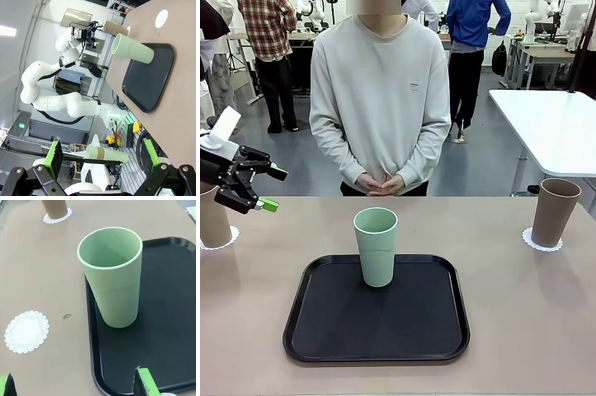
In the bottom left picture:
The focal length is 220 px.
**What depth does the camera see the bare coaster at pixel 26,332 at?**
0.438 meters.

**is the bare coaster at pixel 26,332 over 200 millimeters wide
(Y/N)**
N.

